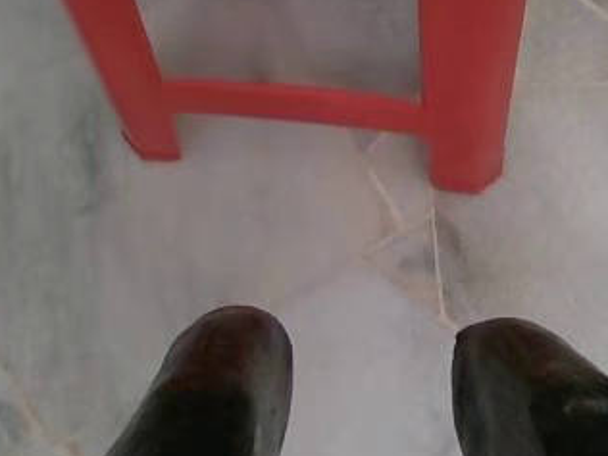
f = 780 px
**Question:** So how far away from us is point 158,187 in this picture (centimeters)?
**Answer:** 71.6 cm

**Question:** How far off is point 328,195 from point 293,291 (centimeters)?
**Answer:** 9.1 cm

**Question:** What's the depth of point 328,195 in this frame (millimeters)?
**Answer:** 697 mm

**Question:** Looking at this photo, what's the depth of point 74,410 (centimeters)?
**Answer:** 67.0 cm

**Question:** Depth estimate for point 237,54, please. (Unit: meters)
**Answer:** 0.741 m

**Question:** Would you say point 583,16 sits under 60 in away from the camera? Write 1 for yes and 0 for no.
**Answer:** 1

